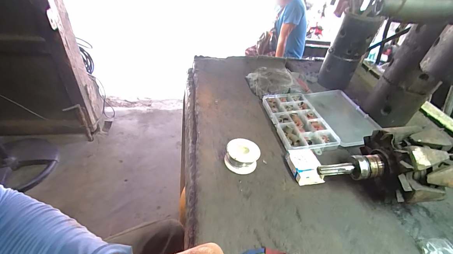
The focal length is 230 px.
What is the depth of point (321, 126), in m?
0.45
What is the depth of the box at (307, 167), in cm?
37.0
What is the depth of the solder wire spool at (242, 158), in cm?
37.0
